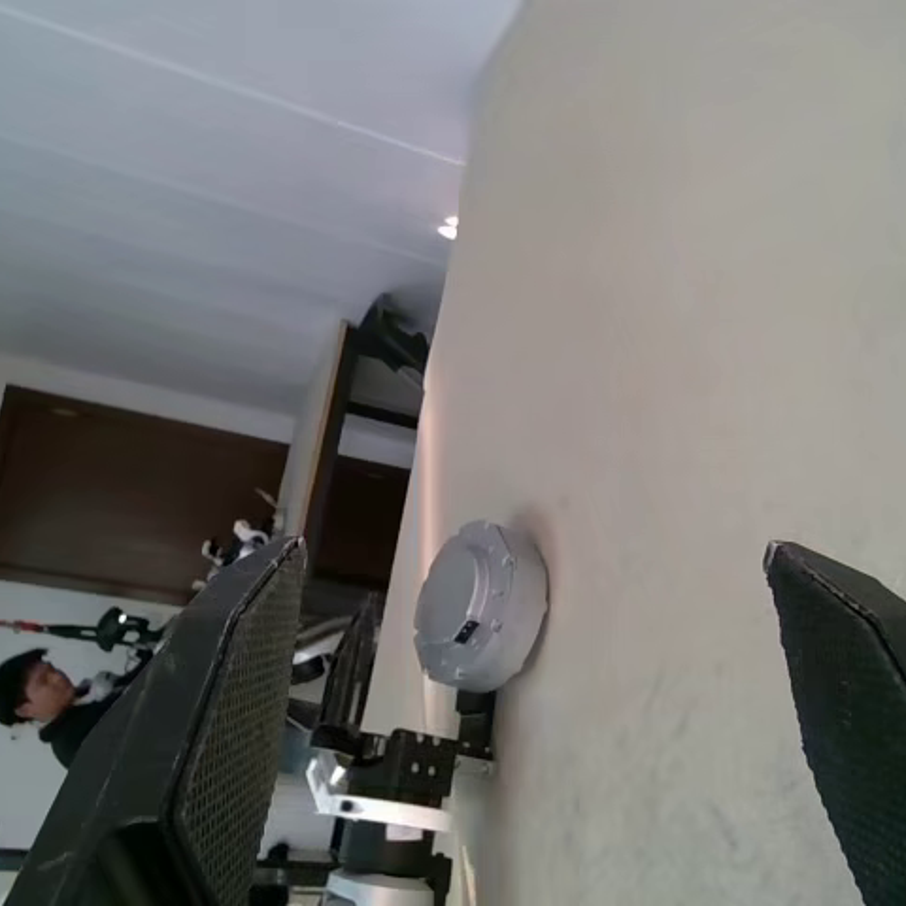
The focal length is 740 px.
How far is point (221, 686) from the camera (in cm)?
7.3
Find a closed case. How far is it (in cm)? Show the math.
Location: (482, 604)
Edge pixels: (450, 686), (514, 526)
Apparent span = √((514 − 450)² + (686 − 526)²) = 172 px
Actual span ≈ 9.0 cm
Depth = focal length × actual span ÷ apparent span = 740 × 9.0 ÷ 172 = 38.7 cm
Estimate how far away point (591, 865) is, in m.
0.278
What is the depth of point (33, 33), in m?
0.906
